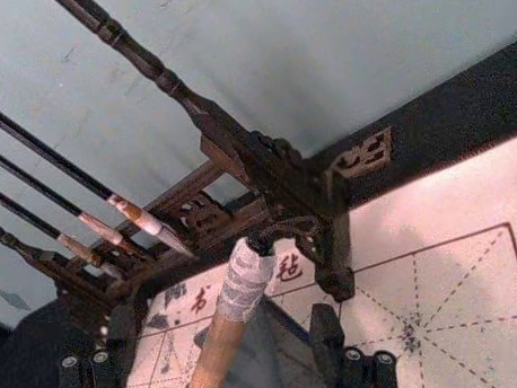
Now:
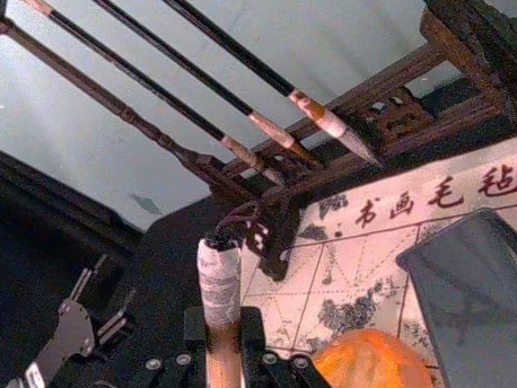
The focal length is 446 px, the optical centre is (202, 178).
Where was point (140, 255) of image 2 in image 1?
[3, 355]
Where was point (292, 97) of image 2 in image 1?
[111, 201]
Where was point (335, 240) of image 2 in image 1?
[175, 328]
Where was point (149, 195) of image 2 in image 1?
[15, 290]
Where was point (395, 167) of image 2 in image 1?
[223, 256]
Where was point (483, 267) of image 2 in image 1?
[244, 348]
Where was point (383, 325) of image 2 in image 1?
out of view
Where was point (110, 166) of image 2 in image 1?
out of view
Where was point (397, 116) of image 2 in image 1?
[204, 215]
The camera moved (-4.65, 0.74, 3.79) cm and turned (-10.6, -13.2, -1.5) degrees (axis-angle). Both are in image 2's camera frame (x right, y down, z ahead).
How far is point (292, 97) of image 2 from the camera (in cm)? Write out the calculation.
In image 1: (111, 201)
Lens distortion: small
Corrected for the turn = (111, 201) rotated by (10.6, 13.2, 1.5) degrees = (215, 117)
Shift in x = 215 − 292 = -77 px
Pixels from centre = 215 − 202 = 13 px
Depth = (focal length × move right − pixels from centre × move ahead) / shift = (446 × (-4.65) − 13 × 3.79) / (-77) = (-2073.9 − 49.27) / (-77) = -2123.17 / (-77) = 27.6 cm
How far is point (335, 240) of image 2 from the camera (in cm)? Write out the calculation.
In image 1: (175, 328)
Lens distortion: small
Corrected for the turn = (175, 328) rotated by (10.6, 13.2, 1.5) degrees = (275, 242)
Shift in x = 275 − 335 = -60 px
Pixels from centre = 275 − 202 = 73 px
Depth = (focal length × move right − pixels from centre × move ahead) / shift = (446 × (-4.65) − 73 × 3.79) / (-60) = (-2073.9 − 276.67) / (-60) = -2350.57 / (-60) = 39.2 cm
